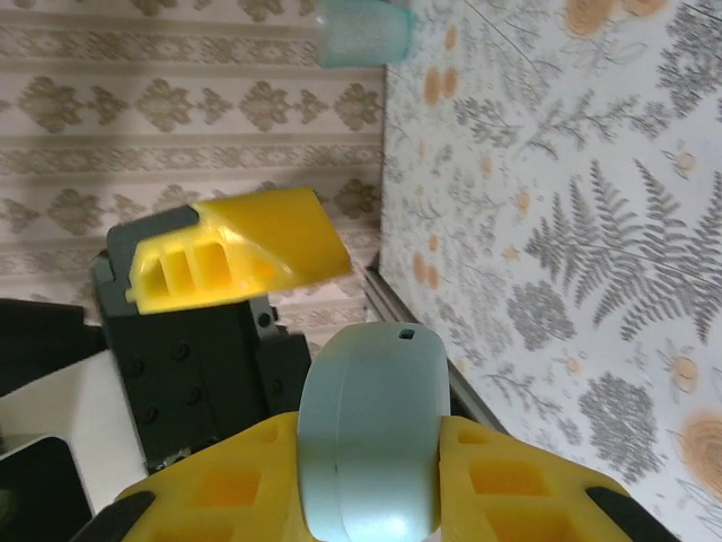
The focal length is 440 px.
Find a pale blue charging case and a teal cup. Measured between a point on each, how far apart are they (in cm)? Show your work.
Pale blue charging case: at (375, 401), depth ≈ 7.8 cm
Teal cup: at (362, 33), depth ≈ 46.6 cm
Offset in the image plane ≈ 27.6 cm
Depth offset = 46.6 - 7.8 = 38.8 cm
Straight-line distance = sqrt(offset in the image plane^2 + depth offset^2) = sqrt(27.6^2 + 38.8^2) = 47.6 cm
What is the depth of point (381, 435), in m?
0.074
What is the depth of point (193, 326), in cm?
16.0
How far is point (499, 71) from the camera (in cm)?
34.1
